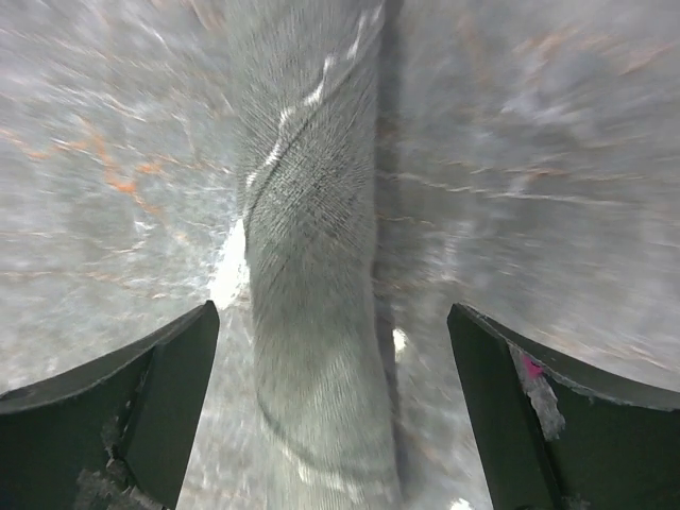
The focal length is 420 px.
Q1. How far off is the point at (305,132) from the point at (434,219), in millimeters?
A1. roughly 71 millimeters

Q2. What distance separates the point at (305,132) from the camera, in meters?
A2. Looks like 0.129 meters.

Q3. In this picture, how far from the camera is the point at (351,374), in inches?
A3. About 5.8 inches from the camera.

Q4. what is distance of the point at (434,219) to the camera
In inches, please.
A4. Estimated at 6.8 inches.

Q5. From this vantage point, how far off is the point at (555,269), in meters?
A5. Looks like 0.170 meters.

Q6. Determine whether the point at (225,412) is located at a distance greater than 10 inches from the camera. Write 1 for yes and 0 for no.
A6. 0

